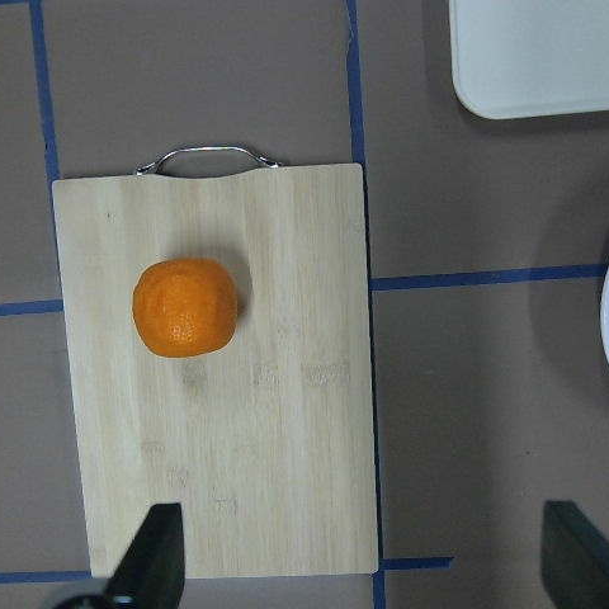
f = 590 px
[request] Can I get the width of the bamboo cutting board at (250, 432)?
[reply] approximately 23.7 cm
